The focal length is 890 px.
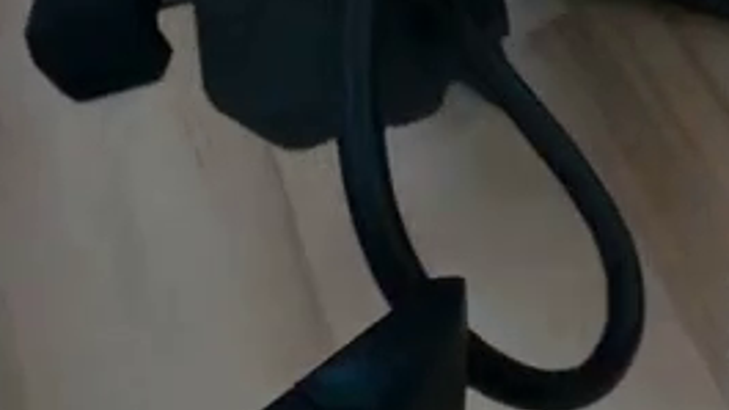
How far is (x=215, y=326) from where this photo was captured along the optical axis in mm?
353

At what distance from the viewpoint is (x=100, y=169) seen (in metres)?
0.41

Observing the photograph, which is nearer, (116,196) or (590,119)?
(590,119)

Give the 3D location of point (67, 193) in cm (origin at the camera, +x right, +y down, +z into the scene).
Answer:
(-12.6, -0.5, 41.2)

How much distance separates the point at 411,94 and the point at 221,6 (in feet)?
0.15

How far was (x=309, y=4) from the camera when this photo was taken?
19.5cm

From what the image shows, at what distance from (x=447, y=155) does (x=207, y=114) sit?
116 mm

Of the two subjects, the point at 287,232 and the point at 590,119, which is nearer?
the point at 590,119

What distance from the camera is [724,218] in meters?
0.29

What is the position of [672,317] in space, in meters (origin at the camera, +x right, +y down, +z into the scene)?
(0.101, 0.037, 0.283)

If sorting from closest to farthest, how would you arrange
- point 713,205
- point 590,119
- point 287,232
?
1. point 713,205
2. point 590,119
3. point 287,232

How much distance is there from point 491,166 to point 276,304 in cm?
9.5

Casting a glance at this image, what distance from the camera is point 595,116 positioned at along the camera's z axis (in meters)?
0.33

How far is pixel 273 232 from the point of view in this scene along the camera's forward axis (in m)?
0.36

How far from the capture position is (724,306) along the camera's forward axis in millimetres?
277

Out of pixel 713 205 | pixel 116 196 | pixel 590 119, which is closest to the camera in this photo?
pixel 713 205

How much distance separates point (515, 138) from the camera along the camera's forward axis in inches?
13.18

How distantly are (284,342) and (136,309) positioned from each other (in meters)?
0.07

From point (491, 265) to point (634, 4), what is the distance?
119 millimetres

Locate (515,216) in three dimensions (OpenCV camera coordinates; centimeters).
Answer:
(5.6, 0.4, 32.2)

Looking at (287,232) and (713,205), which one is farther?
(287,232)

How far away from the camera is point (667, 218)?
0.30 metres

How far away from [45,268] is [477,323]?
7.54 inches
